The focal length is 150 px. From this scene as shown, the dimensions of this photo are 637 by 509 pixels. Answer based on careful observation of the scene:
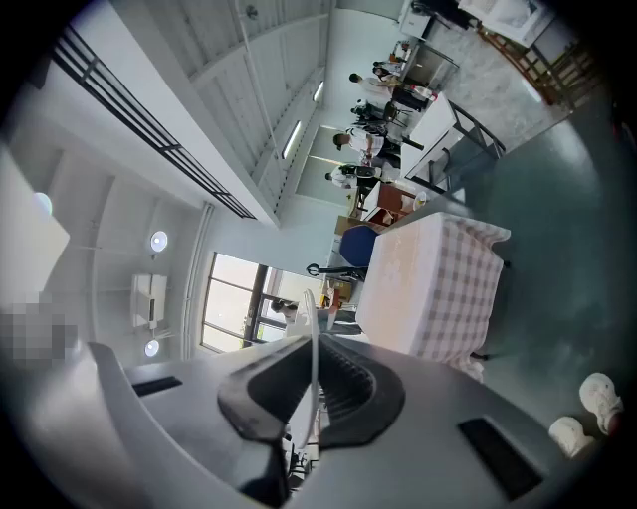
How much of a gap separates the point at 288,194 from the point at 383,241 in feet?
13.510

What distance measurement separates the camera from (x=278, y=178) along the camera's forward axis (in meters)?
3.727

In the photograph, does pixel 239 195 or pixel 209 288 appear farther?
pixel 209 288

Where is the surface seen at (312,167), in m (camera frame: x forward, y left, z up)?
(4.495, 0.213, 2.986)

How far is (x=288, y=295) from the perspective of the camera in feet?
14.468

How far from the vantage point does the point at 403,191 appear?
1.841 meters

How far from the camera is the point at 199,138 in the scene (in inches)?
39.63

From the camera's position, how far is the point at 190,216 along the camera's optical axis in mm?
3638

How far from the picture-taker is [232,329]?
13.560 ft

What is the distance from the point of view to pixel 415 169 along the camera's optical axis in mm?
1024

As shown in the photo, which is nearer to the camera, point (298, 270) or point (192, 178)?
point (192, 178)

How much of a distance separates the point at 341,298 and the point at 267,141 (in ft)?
12.340

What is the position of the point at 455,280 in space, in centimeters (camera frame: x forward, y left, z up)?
(40.2, -46.1, -7.6)

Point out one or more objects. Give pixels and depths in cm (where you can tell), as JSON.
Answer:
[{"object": "plate", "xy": [315, 355]}, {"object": "table", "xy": [428, 288], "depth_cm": 41.8}]

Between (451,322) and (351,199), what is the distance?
3.998 m

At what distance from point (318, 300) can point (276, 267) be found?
155.9 cm

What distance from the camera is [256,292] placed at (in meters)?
4.257

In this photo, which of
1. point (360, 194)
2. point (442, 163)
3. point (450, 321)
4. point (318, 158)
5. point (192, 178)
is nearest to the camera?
point (450, 321)
